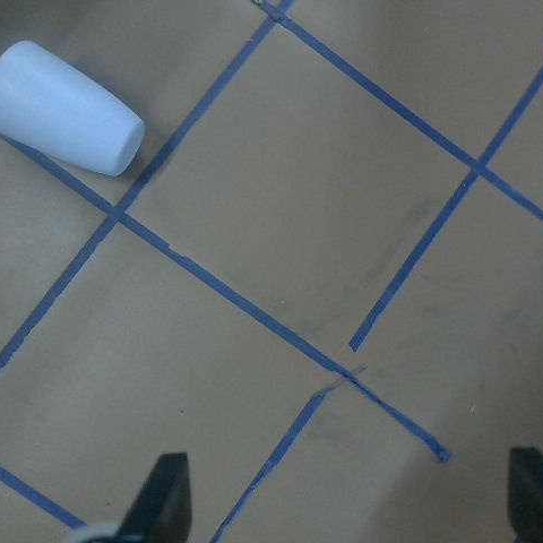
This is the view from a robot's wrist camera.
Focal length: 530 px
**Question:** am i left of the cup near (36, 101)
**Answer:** no

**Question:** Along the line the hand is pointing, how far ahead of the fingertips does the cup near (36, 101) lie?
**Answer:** 25.3 cm

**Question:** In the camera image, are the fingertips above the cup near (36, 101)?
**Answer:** no

